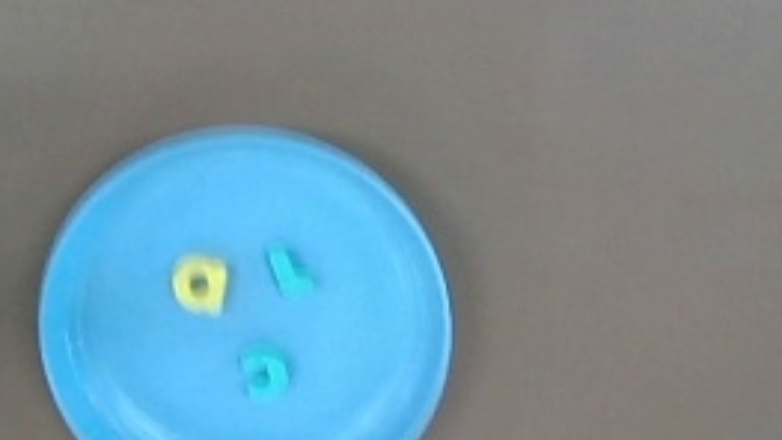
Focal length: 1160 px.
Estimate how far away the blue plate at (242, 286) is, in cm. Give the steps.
True size ≈ 19.9 cm
Edge pixels: (40, 327), (450, 327)
Apparent size = 450 - 40 = 410 px
Depth = focal length × true size / apparent size = 1160 × 19.9 / 410 = 56.3 cm
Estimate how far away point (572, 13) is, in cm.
55.8
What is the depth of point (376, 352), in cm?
58.3
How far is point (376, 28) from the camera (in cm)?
55.6
